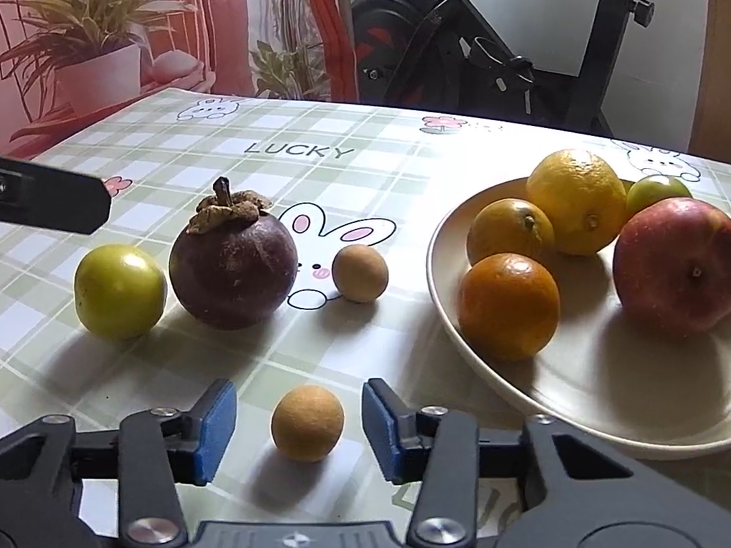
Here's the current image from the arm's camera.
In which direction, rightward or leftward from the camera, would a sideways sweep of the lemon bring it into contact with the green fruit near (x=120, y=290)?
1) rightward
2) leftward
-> 2
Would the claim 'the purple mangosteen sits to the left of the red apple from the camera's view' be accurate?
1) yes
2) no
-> 1
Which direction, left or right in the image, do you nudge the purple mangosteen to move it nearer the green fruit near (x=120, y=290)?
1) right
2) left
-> 2
